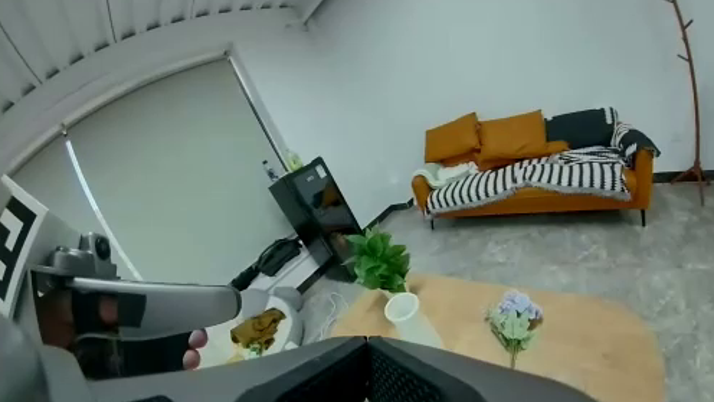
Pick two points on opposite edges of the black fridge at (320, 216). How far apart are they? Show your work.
True size ≈ 102.2 cm
Opposite edges: (295, 171), (354, 278)
Size in pixels = √((354 - 295)² + (278 - 171)²) = 122 px
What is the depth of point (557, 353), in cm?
37.6
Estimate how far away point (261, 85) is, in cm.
181.1
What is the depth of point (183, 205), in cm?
157.8
